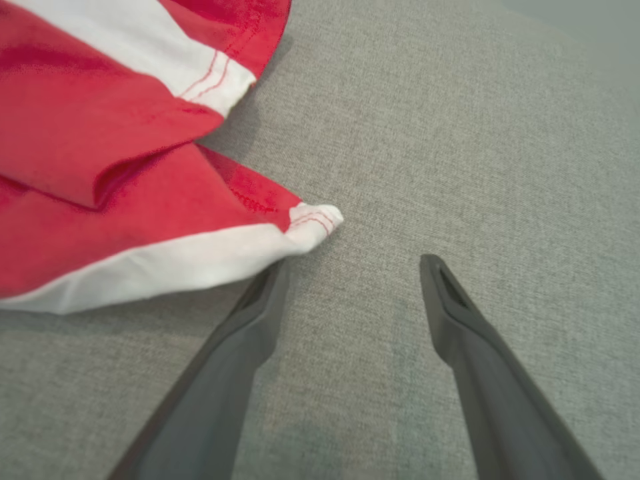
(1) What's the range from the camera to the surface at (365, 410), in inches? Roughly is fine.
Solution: Roughly 4 inches
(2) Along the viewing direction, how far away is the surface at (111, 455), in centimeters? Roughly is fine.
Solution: Roughly 10 centimeters
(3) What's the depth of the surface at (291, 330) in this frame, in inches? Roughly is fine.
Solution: Roughly 5 inches
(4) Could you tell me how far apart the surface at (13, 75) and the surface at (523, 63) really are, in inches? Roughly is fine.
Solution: Roughly 11 inches
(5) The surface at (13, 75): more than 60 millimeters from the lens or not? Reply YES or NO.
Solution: YES
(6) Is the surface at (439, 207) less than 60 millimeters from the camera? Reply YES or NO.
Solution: NO
